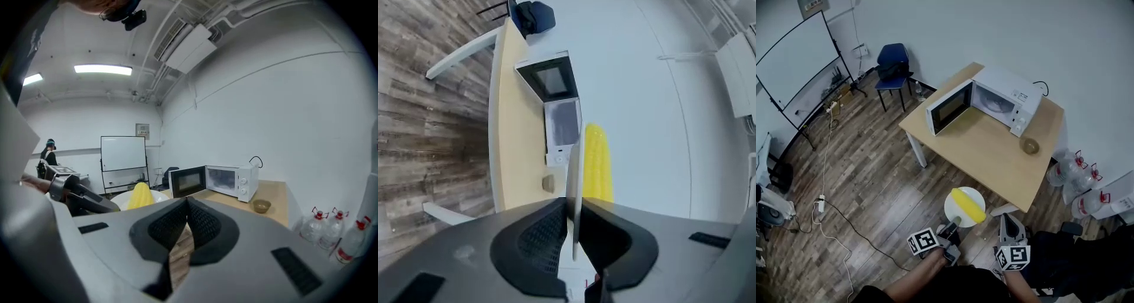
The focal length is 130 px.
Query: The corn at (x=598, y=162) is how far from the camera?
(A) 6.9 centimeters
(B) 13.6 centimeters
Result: B
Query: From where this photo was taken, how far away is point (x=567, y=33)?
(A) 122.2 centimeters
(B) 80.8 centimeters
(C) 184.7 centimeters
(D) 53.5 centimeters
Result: A
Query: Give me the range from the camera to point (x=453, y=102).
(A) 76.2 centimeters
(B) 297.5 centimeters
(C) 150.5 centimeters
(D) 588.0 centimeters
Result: A
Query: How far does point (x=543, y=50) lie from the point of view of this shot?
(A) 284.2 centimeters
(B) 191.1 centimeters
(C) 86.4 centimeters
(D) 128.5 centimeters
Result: D
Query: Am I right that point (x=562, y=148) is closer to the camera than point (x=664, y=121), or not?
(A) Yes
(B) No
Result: A
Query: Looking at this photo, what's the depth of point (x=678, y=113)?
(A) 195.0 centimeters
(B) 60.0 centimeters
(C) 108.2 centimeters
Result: C
